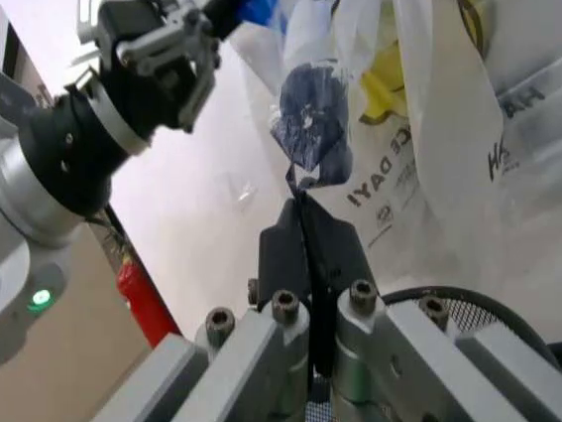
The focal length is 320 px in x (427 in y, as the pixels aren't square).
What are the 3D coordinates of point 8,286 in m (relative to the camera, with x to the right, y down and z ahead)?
(-0.177, 0.037, 0.198)

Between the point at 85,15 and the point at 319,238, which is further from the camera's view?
the point at 85,15

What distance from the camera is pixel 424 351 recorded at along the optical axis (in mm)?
68

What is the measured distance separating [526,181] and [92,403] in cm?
209.3

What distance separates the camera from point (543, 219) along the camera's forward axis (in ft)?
1.22

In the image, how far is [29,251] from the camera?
203mm

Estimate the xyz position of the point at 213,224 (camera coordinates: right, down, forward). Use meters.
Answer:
(-0.145, 0.022, 0.676)

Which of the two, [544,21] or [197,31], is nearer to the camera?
[197,31]

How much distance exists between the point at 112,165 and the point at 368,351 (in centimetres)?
20.5

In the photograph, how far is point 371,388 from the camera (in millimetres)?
90

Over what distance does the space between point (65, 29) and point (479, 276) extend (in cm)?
85.7

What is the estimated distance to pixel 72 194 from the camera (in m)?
0.21

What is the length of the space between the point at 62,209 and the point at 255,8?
0.544ft

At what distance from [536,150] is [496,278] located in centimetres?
13.7

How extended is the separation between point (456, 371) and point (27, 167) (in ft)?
0.80

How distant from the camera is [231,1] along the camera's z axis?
8.47 inches

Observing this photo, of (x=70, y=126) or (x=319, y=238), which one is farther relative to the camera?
(x=70, y=126)

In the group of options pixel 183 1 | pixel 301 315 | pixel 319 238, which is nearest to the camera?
pixel 301 315

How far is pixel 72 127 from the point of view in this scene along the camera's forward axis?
20.2 cm

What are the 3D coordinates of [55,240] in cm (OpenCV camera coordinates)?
(-16.1, 1.6, 21.9)

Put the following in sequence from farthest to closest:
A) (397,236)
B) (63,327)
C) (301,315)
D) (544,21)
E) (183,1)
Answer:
(63,327)
(397,236)
(544,21)
(183,1)
(301,315)

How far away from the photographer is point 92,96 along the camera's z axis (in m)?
0.20

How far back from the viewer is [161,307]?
93.6cm
